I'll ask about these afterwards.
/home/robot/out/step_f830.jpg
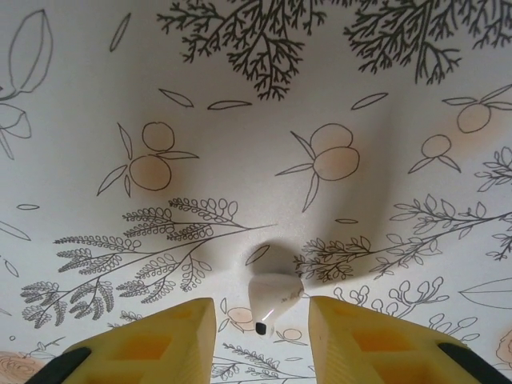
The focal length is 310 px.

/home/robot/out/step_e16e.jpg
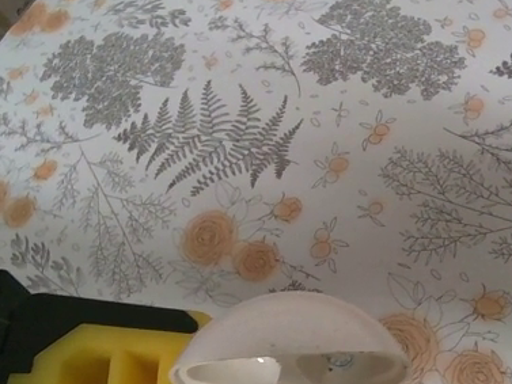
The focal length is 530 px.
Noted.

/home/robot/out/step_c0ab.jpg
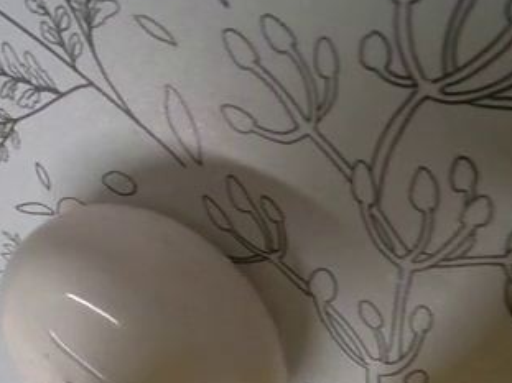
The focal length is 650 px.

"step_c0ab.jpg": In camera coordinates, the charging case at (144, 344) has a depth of 85 mm.
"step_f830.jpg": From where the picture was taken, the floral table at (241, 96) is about 70 mm away.
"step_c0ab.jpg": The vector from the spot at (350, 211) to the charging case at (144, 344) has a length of 33 mm.
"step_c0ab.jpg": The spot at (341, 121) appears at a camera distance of 78 mm.
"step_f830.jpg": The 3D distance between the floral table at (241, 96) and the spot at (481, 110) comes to 52 mm.
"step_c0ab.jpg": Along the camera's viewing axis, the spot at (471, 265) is 80 mm out.
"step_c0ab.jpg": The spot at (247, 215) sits 91 mm from the camera.
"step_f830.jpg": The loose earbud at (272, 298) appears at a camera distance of 86 mm.
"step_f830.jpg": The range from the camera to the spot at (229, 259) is 96 mm.
